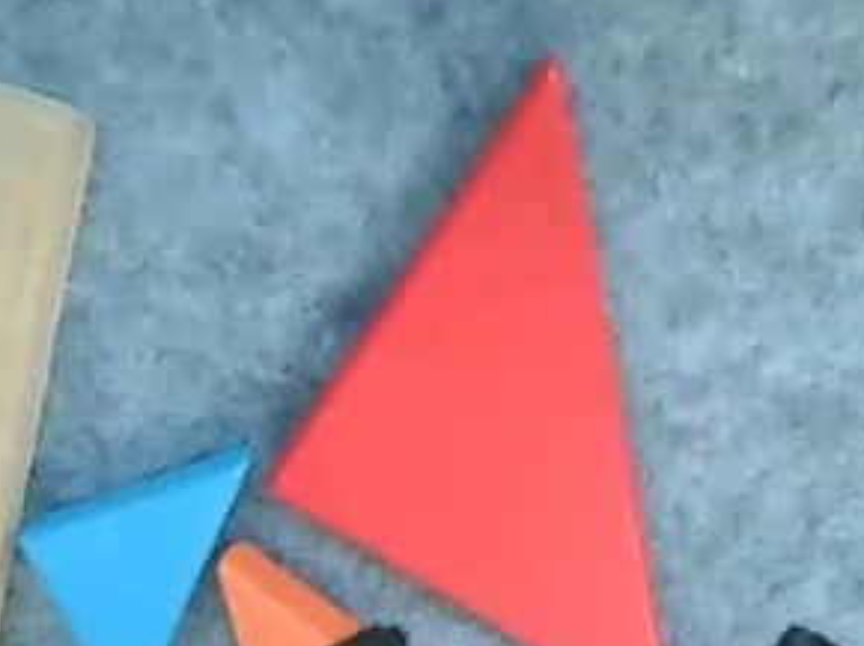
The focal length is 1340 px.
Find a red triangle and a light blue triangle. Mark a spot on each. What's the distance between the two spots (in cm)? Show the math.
Red triangle: at (463, 448), depth ≈ 17.3 cm
Light blue triangle: at (117, 558), depth ≈ 18.2 cm
Difference in the image plane ≈ 4.9 cm
Depth difference = 18.2 − 17.3 = 0.9 cm
Straight-line distance = √(difference in the image plane² + depth difference²) = √(4.9² + 0.9²) = 5.0 cm
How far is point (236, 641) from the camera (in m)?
0.195
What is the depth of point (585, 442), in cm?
17.2
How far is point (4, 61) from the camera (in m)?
0.166
